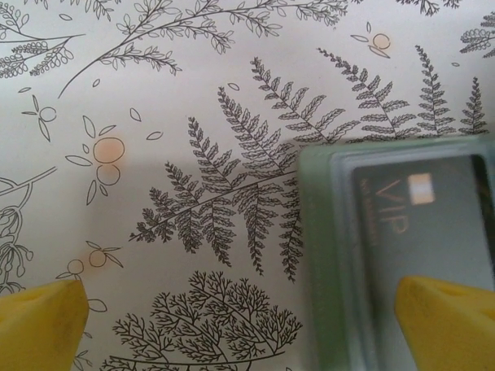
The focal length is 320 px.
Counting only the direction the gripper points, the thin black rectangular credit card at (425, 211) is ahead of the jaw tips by 3.2 cm.
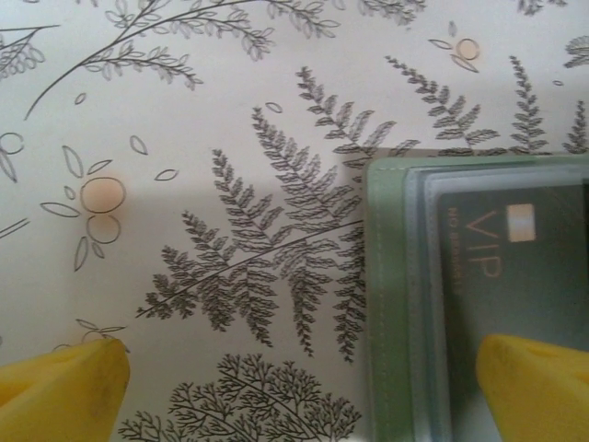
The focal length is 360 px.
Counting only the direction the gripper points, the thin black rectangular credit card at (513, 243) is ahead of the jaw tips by 2.3 cm.
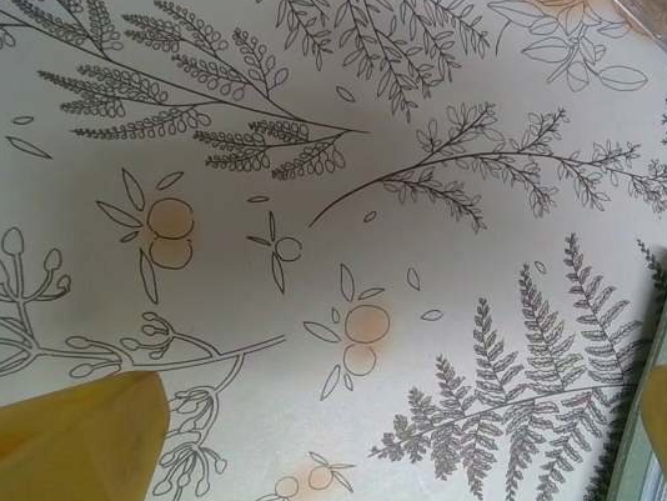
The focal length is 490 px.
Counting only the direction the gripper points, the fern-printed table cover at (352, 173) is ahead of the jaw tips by 5.5 cm.
